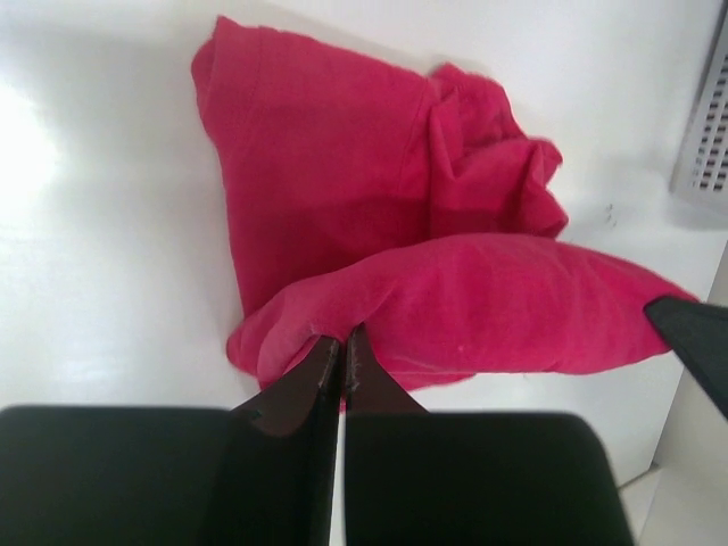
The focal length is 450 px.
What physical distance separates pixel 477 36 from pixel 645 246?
0.323m

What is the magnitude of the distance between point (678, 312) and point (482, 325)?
11.0 cm

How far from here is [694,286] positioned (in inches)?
22.50

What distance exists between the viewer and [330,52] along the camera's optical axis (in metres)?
0.224

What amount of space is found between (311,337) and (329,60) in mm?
152

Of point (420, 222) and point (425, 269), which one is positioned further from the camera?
point (420, 222)

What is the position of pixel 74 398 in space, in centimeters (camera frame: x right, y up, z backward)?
(-14.6, -6.1, -22.3)

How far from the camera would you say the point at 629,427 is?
1.967 feet

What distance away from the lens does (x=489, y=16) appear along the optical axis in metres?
0.284

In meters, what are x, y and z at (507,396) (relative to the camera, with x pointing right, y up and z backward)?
(0.137, -0.113, -0.423)

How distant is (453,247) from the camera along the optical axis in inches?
6.95

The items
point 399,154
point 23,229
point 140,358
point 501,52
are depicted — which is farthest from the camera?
point 501,52

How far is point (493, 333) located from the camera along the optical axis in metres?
0.173

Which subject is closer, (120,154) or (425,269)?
(425,269)

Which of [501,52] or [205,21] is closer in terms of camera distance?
[205,21]

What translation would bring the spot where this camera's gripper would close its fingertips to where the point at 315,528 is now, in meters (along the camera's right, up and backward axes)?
(-0.002, -0.025, 0.075)

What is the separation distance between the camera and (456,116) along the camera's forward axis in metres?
0.268

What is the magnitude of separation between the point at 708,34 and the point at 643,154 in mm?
125

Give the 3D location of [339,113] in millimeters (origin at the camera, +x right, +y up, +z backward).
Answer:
(-13, 86, -234)

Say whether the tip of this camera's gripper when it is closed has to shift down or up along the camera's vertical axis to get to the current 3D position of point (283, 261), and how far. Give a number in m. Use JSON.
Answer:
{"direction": "up", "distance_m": 0.025}

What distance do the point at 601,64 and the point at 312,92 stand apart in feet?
0.864

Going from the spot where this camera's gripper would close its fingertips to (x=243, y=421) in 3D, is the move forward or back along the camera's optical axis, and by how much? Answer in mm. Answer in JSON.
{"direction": "back", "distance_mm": 112}

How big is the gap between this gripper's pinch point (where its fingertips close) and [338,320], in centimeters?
1.2

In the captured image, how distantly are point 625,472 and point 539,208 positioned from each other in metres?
0.551

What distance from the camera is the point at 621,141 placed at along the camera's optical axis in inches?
15.66

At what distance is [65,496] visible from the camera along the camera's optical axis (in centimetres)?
3.0

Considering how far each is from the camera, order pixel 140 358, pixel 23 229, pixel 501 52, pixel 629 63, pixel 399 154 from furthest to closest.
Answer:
pixel 629 63 → pixel 501 52 → pixel 399 154 → pixel 140 358 → pixel 23 229
